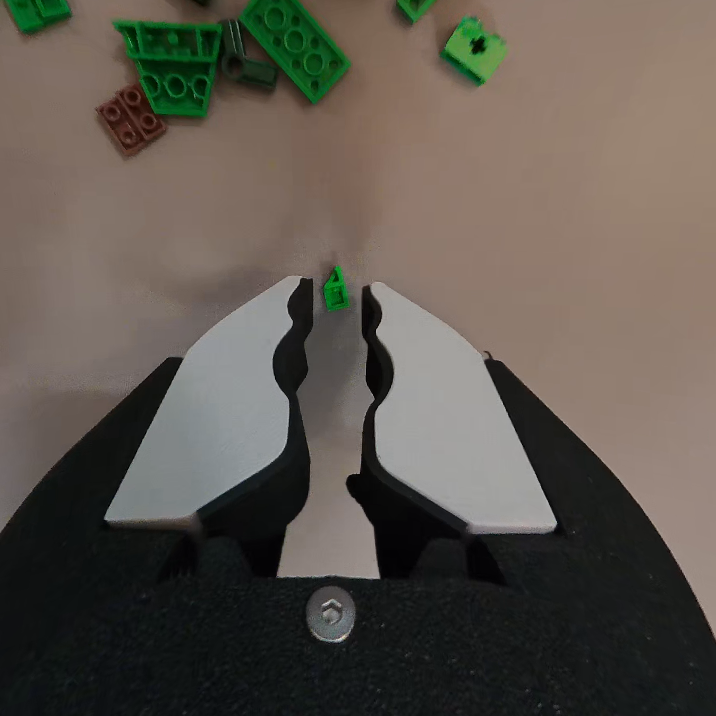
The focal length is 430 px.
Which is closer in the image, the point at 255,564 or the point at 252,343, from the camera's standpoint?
the point at 252,343

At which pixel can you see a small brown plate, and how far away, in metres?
(130, 119), 0.126 metres

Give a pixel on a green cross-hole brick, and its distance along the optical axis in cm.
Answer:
[475, 51], 12.0 cm

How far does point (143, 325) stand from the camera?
15.8 cm

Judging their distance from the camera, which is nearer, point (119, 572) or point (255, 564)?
point (119, 572)

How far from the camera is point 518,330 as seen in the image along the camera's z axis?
16.2cm

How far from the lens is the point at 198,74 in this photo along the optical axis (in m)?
0.122

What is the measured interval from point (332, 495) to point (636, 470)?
0.126 m

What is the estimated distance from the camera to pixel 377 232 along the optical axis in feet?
0.479

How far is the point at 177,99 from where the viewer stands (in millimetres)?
125

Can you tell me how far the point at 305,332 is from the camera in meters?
0.128

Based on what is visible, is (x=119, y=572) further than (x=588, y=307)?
No

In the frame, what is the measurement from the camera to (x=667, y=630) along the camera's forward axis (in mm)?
57

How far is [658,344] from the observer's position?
165 mm

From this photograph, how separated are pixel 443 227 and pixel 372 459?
0.099 metres

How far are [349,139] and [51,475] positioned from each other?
0.121m

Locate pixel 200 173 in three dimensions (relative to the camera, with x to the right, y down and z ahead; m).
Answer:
(-0.054, -0.062, 0.136)

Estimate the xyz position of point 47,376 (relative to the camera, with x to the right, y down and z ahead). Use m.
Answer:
(-0.124, 0.007, 0.165)

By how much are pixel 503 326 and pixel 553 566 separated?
0.361ft
